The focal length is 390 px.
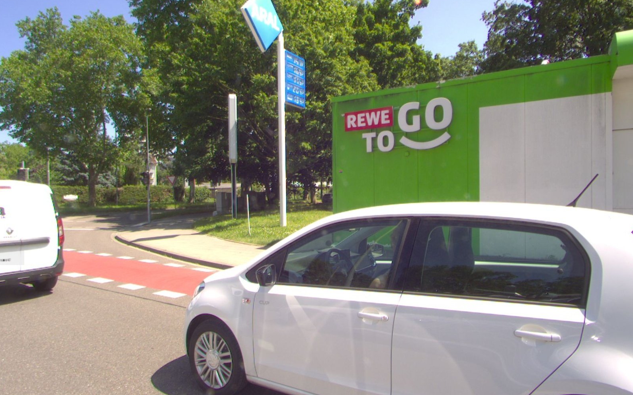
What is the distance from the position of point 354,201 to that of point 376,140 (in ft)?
5.17

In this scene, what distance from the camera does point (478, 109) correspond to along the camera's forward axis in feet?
27.6

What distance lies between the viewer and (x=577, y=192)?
7514mm

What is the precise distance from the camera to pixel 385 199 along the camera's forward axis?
377 inches

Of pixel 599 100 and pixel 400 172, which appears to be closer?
pixel 599 100

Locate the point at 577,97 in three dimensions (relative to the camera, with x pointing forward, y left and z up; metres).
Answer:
(7.49, -4.96, 1.84)

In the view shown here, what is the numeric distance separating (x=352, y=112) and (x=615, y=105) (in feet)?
17.6

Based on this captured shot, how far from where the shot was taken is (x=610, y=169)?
724cm

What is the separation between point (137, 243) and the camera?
40.8ft

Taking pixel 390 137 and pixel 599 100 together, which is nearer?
pixel 599 100

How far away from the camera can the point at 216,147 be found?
856 inches

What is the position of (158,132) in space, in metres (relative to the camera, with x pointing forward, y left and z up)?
(42.92, 17.39, 6.88)

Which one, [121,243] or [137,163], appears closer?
[121,243]

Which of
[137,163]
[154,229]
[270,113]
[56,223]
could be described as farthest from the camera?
[137,163]

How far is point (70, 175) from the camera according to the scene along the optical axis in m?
59.2

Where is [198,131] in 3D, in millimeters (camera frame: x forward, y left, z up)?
(21428, 6486, 3518)

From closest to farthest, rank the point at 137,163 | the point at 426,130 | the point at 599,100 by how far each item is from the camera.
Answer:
the point at 599,100, the point at 426,130, the point at 137,163

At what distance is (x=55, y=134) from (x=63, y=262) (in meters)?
38.1

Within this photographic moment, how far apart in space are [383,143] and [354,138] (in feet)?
2.82

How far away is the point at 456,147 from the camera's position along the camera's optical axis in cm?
866

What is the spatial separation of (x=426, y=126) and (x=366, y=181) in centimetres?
191

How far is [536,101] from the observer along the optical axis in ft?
25.7

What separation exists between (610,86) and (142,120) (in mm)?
49640
